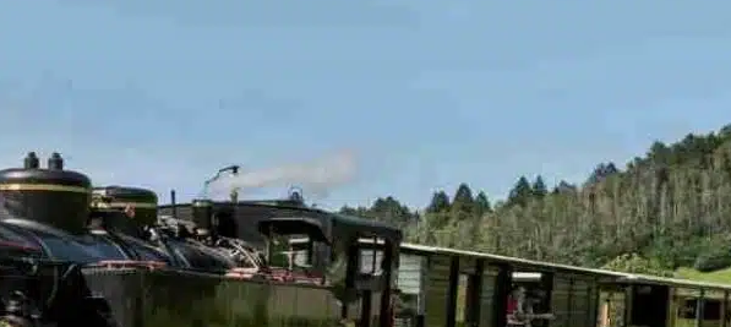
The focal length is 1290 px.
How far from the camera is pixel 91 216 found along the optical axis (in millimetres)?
16095

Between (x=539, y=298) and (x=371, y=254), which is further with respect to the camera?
(x=539, y=298)

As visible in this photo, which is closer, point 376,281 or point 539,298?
point 376,281

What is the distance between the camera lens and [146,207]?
1689cm

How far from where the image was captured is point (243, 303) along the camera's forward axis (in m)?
15.2

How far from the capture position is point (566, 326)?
23937 millimetres

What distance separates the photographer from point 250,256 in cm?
1702

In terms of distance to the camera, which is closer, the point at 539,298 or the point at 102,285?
the point at 102,285

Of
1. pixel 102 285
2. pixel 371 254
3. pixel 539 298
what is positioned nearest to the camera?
pixel 102 285

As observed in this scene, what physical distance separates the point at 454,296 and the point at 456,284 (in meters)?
0.20

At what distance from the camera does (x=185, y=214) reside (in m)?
18.3

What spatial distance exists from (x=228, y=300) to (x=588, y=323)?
11.7 m

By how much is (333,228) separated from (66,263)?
4444 millimetres

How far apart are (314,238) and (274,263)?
2.39 feet

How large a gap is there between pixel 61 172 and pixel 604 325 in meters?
14.0

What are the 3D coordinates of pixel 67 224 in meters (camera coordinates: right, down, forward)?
(-3.38, 0.71, 15.08)

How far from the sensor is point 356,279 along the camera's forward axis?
1811 cm

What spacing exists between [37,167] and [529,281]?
34.4 feet

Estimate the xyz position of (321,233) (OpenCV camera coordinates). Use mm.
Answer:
(-583, 939, 17386)

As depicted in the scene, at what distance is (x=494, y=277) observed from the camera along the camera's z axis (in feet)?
72.3

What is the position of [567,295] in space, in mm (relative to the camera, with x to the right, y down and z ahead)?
(3815, 2498, 24089)

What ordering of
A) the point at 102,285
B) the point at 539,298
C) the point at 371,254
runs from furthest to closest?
the point at 539,298 → the point at 371,254 → the point at 102,285

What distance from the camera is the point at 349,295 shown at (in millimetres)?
17902
